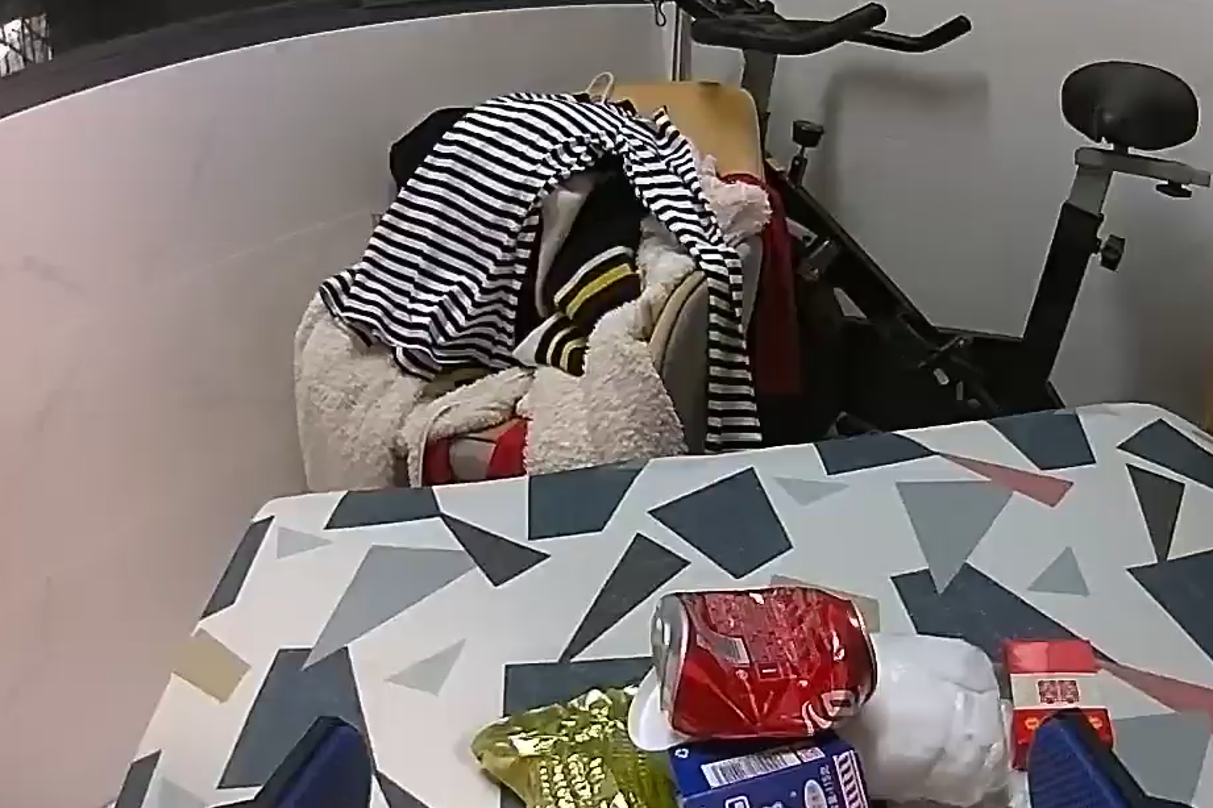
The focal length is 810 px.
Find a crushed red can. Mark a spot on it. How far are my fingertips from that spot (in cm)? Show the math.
Where the fingertips would meet: at (689, 696), depth ≈ 13.1 cm
Crushed red can: at (760, 663), depth ≈ 35.9 cm
Ahead = object depth − fingertip depth = 35.9 − 13.1 = 22.8 cm
Right of the fingertips ≈ 3.2 cm
Down from the fingertips ≈ 4.6 cm
Total distance = √(ahead² + right² + down²) = √(22.8² + 3.2² + 4.6²) = 23.5 cm
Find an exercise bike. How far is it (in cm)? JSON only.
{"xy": [1055, 287], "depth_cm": 110.0}
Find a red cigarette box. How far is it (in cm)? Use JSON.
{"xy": [1051, 683], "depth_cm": 43.0}
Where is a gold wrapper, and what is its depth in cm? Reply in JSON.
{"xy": [585, 791], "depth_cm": 38.6}
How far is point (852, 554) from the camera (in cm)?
60.7
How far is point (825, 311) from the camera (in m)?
1.379
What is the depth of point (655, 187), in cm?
94.2
